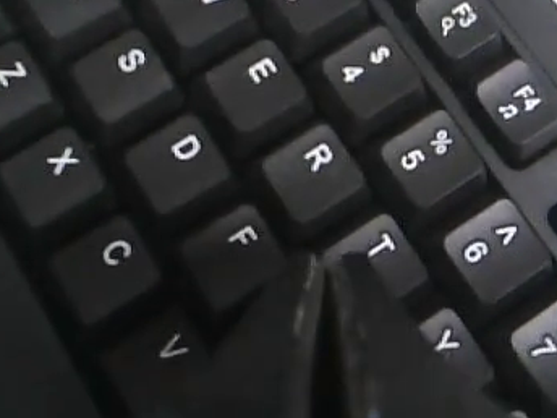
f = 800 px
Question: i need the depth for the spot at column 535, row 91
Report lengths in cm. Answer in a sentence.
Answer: From the lens, the spot at column 535, row 91 is about 14.1 cm away.

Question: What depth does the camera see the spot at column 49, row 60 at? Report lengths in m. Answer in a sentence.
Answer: The camera sees the spot at column 49, row 60 at a depth of 0.147 m.

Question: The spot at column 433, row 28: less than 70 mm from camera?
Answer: nope

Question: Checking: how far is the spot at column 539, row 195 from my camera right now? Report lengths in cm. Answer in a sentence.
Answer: The distance from the camera to the spot at column 539, row 195 is 14.1 cm.

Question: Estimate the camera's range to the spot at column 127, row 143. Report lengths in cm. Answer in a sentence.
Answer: The depth of the spot at column 127, row 143 is 14.4 cm.

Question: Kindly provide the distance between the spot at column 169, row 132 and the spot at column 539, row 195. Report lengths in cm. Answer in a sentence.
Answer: The vector from the spot at column 169, row 132 to the spot at column 539, row 195 has a length of 6.7 cm.

